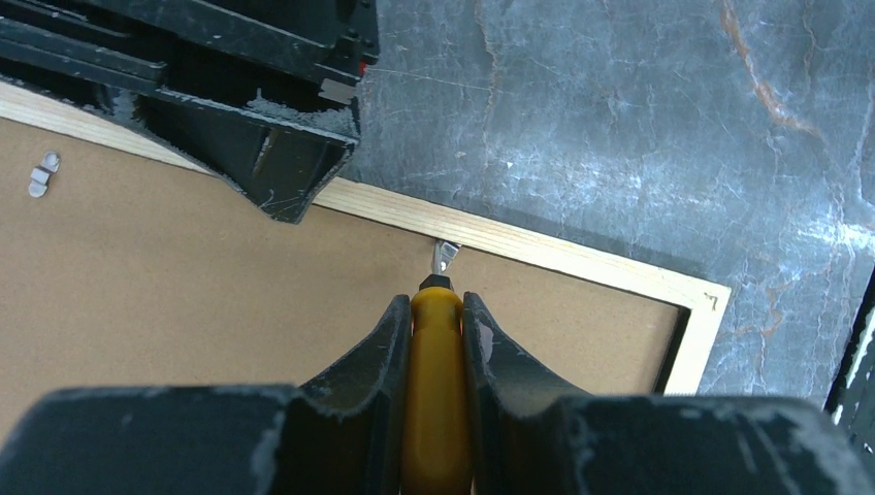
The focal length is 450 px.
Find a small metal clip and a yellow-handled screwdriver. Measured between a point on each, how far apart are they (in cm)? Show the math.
Small metal clip: pixel (43, 170), depth ≈ 20.7 cm
Yellow-handled screwdriver: pixel (435, 443), depth ≈ 8.1 cm
Offset across the image ≈ 20.0 cm
Depth offset = 20.7 - 8.1 = 12.6 cm
Total distance = sqrt(offset across the image^2 + depth offset^2) = sqrt(20.0^2 + 12.6^2) = 23.6 cm
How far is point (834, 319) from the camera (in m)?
0.227
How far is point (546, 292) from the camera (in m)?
0.216
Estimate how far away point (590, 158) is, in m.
0.219
